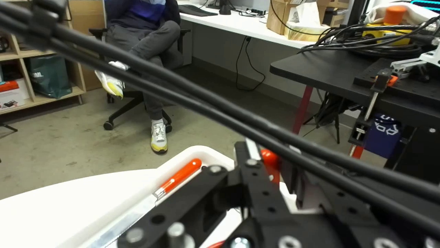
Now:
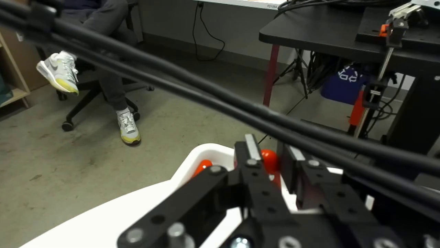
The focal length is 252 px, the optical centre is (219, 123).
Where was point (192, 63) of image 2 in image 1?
[230, 90]
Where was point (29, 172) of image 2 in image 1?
[67, 158]
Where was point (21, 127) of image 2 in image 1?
[71, 119]
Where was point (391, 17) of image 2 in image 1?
[392, 68]
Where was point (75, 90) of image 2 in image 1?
[120, 94]
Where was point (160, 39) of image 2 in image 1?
[206, 64]
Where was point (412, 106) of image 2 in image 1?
[409, 154]
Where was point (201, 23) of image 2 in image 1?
[246, 55]
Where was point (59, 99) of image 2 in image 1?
[108, 102]
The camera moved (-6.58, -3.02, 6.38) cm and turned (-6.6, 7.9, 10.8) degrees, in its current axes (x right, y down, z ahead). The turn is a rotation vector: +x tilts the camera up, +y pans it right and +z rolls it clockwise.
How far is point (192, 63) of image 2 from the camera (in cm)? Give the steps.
Match in image 1: (230, 90)
Lens distortion: small
Corrected for the turn = (230, 90) rotated by (6.6, -7.9, -10.8) degrees = (186, 62)
Disparity in x = 186 - 192 = -6 px, too small to triangulate
Depth ≈ 251.3 cm
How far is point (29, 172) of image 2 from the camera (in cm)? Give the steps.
Match in image 1: (67, 158)
Lens distortion: small
Corrected for the turn = (67, 158) rotated by (6.6, -7.9, -10.8) degrees = (26, 164)
Disparity in y = 164 - 172 = -8 px, too small to triangulate
Depth ≈ 134.6 cm
